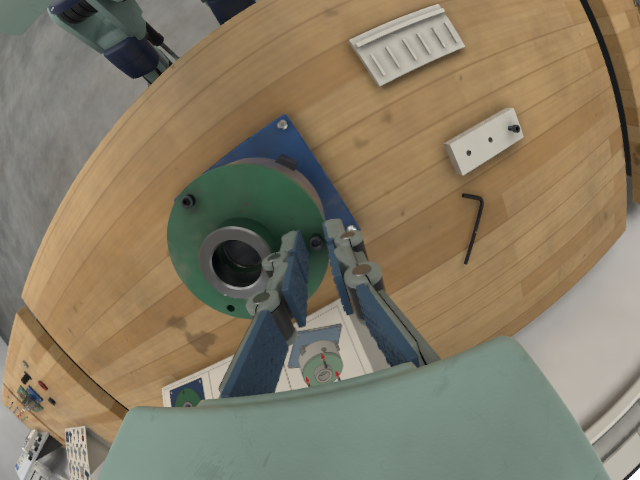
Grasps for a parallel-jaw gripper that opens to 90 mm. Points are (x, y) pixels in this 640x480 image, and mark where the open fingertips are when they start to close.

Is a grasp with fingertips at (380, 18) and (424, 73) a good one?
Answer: Yes

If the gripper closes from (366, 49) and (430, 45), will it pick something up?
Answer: No

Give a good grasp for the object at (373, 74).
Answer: [[392, 10], [423, 78]]

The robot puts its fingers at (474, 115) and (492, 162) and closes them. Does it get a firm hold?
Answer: Yes

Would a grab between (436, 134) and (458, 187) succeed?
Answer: No

